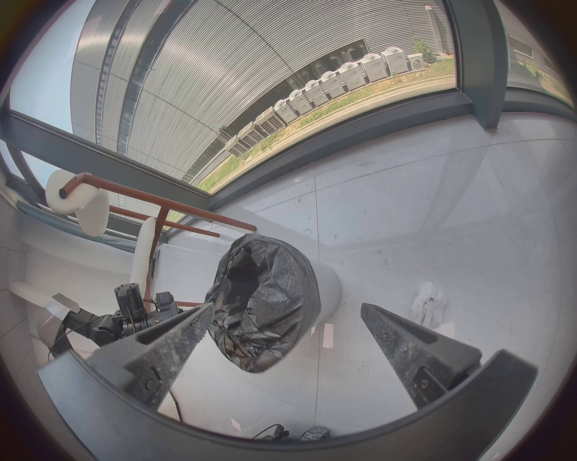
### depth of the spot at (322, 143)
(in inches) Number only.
20.8

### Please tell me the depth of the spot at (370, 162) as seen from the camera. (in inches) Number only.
17.6

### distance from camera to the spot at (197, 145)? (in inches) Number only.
23.4

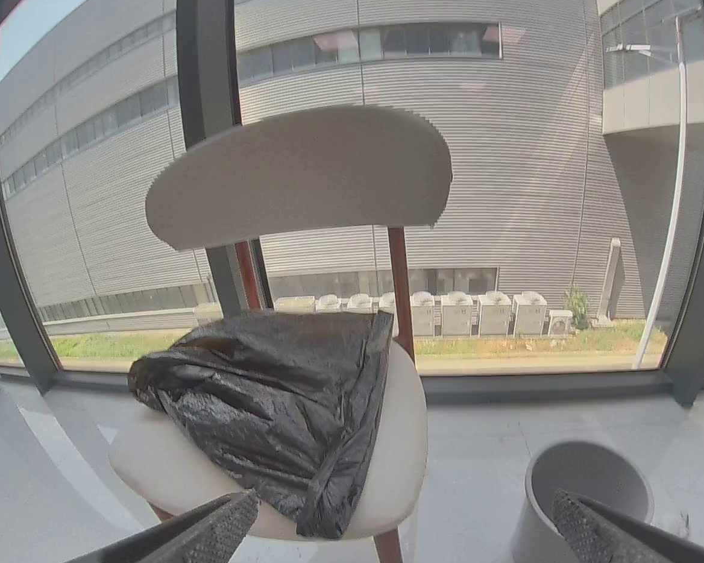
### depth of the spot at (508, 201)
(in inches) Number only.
30.6

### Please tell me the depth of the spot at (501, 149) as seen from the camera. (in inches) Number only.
29.2

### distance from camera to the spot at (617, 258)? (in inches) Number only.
29.4

